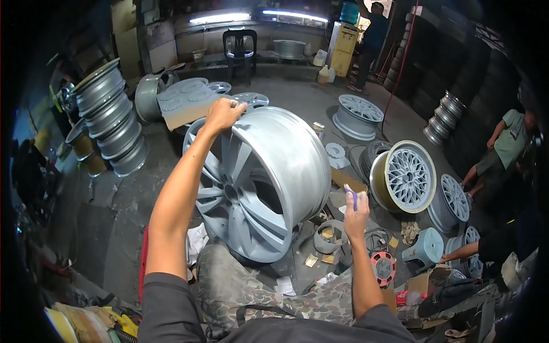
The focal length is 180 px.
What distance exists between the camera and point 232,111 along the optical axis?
1.269ft

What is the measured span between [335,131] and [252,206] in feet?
4.332

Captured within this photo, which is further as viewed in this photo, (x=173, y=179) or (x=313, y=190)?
(x=313, y=190)

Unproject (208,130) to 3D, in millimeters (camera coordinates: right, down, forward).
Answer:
(-150, -103, 343)

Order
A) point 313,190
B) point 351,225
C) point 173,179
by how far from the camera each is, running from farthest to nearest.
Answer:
point 313,190 → point 351,225 → point 173,179

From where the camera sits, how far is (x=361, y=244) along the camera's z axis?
408mm

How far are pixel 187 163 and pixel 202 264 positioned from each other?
0.327 meters

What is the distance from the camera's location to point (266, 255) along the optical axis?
1.863 ft

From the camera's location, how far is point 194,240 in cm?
86.4

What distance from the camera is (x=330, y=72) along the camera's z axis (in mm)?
2257

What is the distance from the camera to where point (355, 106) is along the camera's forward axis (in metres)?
1.495

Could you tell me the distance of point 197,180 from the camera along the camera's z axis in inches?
12.59

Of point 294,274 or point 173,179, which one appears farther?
point 294,274

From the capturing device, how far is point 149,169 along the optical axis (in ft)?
3.780

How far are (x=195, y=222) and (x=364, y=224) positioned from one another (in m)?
0.894

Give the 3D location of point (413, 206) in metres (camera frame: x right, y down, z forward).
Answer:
(0.871, 0.183, 0.886)

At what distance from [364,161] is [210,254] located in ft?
4.063

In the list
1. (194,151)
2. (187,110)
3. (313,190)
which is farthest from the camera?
(187,110)

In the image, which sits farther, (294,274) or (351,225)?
(294,274)

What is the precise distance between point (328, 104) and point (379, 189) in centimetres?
132.9

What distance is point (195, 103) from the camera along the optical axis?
972mm

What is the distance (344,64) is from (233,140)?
280.0 centimetres

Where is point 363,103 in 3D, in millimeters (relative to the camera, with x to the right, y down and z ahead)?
(884, -791, 1574)
